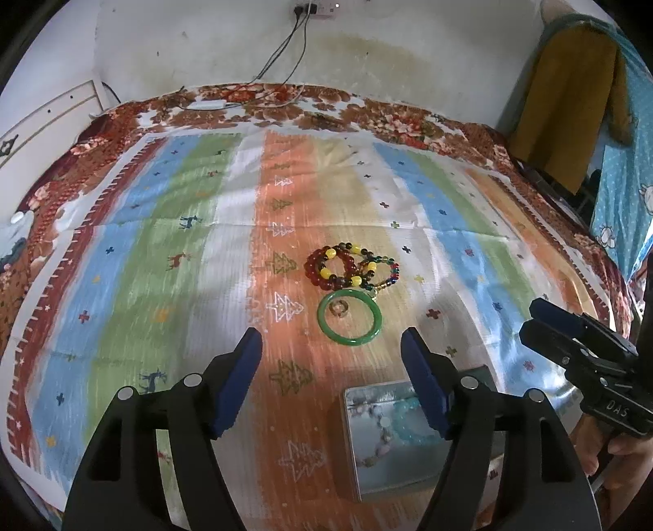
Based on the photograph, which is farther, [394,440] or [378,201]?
[378,201]

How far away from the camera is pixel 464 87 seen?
862 mm

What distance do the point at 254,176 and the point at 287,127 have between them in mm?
323

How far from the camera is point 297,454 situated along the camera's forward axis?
0.174m

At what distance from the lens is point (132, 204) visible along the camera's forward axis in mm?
341

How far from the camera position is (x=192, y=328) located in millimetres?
232

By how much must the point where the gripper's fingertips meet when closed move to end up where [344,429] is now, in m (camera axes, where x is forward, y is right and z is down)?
(0.016, 0.009, 0.074)

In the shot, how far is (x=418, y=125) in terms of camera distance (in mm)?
868

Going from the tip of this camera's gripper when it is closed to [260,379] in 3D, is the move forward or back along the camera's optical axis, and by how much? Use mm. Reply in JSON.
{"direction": "forward", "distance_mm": 84}

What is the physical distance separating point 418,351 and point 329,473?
166 millimetres

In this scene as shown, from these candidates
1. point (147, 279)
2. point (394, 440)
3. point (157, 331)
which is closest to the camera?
point (394, 440)

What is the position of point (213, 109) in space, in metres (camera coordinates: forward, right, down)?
(0.680, -0.413, -0.565)

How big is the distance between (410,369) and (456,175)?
0.768m

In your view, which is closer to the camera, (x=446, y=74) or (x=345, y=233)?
(x=345, y=233)

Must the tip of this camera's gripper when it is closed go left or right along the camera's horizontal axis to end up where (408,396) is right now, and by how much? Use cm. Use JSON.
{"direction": "right", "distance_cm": 7.7}

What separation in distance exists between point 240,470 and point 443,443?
196 millimetres

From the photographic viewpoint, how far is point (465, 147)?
0.887 meters

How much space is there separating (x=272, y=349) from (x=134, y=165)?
0.562 metres

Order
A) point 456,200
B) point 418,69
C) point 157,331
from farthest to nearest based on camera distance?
point 418,69, point 456,200, point 157,331

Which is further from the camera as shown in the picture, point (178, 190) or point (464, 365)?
point (178, 190)

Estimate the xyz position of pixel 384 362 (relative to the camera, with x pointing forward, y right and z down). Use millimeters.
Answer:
(256, 58, 100)

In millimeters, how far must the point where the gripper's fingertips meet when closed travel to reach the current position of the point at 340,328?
150

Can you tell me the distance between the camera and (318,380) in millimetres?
231

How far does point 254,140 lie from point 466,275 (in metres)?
0.568

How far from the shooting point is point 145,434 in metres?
0.054

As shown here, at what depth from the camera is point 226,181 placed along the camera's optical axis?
1.390 feet

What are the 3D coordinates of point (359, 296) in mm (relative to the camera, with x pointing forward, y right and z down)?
(308, 35, 33)
